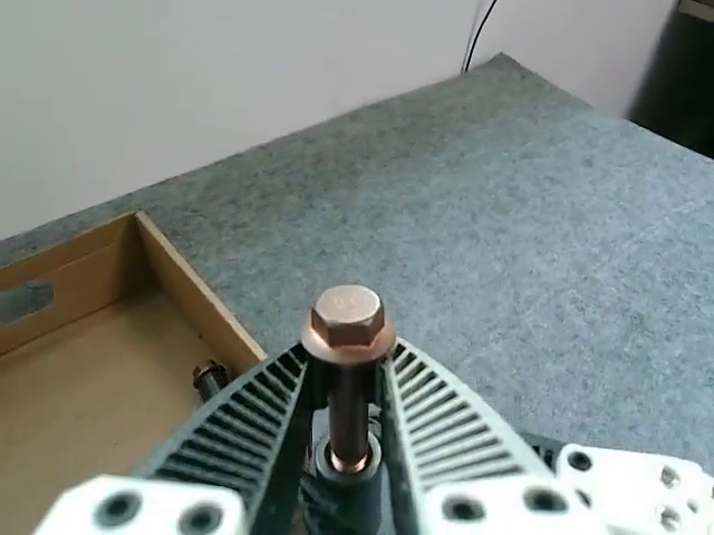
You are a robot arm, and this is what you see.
Tell me the distance between the bolt @ [348, 321] and the spot at pixel [183, 182].
As the crow flies, the bolt @ [348, 321] to the spot at pixel [183, 182] is 40.0 centimetres.
Where along the depth axis is the bolt @ [348, 321], counting from the camera?
From the lens, the bolt @ [348, 321] is about 10.8 centimetres away.
What's the range from the camera to the spot at pixel [231, 213]?
The depth of the spot at pixel [231, 213] is 43.4 centimetres.
Length of the straight line joining the spot at pixel [486, 463] and the spot at pixel [231, 213]?
The Euclidean distance from the spot at pixel [486, 463] to the spot at pixel [231, 213] measures 38.2 centimetres.
how much further is the spot at pixel [336, 162] than the spot at pixel [25, 453] from the cam
How much farther the spot at pixel [336, 162] is than the spot at pixel [25, 453] from the camera: 21.2 centimetres.
Are the camera and the spot at pixel [202, 17] more than 20 centimetres apart? Return a boolean.
True
Please give distance of the spot at pixel [202, 17] from the spot at pixel [627, 339].
The spot at pixel [202, 17] and the spot at pixel [627, 339] sit about 39.8 centimetres from each other.
Range to the spot at pixel [627, 339]?
The spot at pixel [627, 339] sits 35.4 centimetres from the camera.
